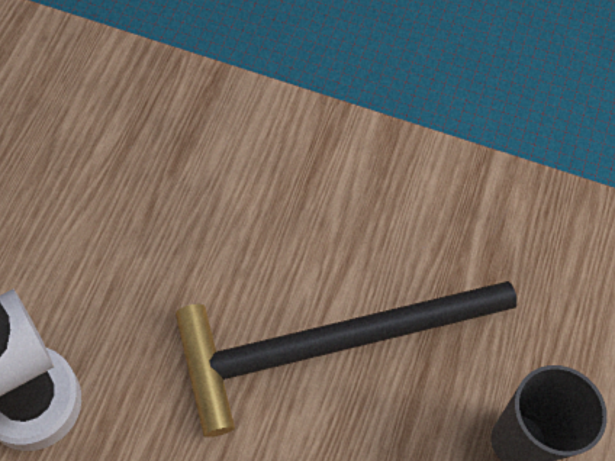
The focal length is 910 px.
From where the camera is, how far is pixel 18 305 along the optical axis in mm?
616

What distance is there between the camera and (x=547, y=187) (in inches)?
34.88

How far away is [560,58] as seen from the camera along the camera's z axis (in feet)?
5.969

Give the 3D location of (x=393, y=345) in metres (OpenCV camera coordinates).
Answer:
(0.075, 0.101, 0.810)

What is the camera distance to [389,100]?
1755 millimetres

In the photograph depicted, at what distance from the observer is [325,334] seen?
2.572 feet

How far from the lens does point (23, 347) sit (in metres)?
0.609

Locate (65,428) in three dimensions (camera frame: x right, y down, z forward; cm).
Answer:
(-19.9, 16.3, 74.4)

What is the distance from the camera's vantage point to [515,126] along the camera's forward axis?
1.748 m

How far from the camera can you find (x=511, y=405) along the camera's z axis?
2.284ft

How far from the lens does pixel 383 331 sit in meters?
0.791

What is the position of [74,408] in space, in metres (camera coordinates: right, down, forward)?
(-0.192, 0.146, 0.743)

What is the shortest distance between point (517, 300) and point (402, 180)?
158mm
